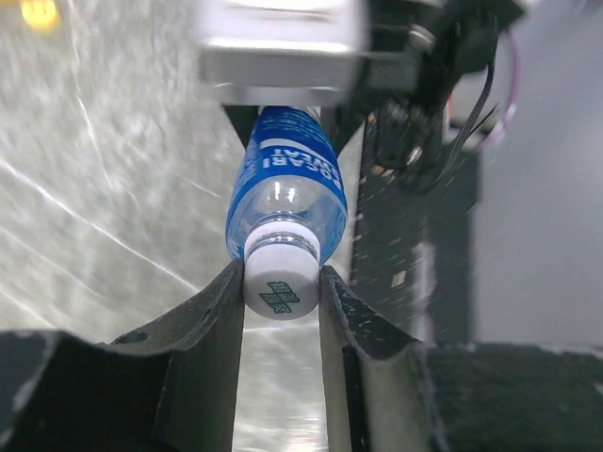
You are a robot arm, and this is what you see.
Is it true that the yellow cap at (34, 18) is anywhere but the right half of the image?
yes
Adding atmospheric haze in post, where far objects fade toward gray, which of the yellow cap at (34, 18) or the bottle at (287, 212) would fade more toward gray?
the yellow cap
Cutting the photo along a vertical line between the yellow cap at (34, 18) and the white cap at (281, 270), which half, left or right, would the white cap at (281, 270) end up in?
right
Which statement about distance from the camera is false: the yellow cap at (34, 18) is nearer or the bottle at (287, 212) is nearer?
the yellow cap is nearer
